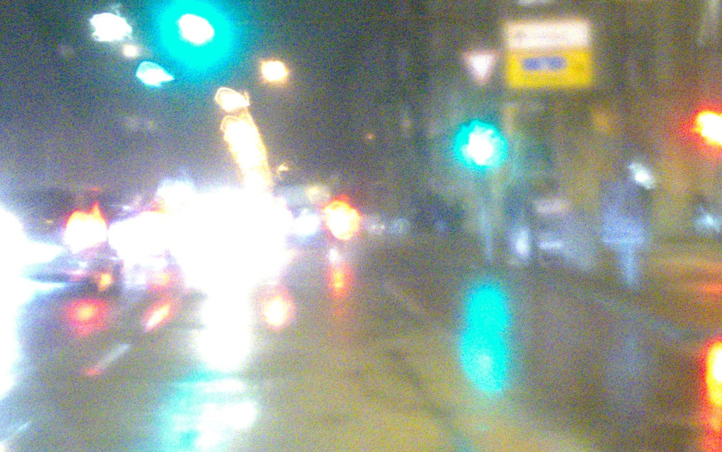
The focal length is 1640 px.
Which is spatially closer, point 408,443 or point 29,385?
point 408,443

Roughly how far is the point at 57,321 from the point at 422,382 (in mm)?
15016

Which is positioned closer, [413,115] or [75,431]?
[75,431]

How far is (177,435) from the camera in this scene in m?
10.5

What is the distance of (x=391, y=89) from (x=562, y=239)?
408 cm

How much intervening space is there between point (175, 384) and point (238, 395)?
1.06 metres

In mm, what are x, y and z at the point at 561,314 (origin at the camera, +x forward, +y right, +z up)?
(29410, 3584, -1578)

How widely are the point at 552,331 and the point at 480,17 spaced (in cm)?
896

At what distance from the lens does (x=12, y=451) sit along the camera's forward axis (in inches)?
383

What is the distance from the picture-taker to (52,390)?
13085 millimetres

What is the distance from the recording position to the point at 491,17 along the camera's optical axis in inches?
1404

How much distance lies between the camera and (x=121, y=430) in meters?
11.0

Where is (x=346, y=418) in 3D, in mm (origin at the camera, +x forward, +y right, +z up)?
(11398, -103, -1325)

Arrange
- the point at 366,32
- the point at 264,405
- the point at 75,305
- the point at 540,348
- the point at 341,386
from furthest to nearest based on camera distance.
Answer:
the point at 366,32 > the point at 540,348 > the point at 75,305 > the point at 341,386 > the point at 264,405

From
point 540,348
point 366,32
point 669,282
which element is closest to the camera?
point 669,282

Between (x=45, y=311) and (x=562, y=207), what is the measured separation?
927 cm

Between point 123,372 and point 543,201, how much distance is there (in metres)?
17.7

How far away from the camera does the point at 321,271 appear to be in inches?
1536

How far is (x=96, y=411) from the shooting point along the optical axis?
11.9 m

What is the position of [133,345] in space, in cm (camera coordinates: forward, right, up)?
(1707, -236, -123)

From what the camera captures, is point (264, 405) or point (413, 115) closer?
point (264, 405)

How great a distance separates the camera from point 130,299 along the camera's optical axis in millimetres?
27399

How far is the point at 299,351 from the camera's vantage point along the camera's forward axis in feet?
52.7
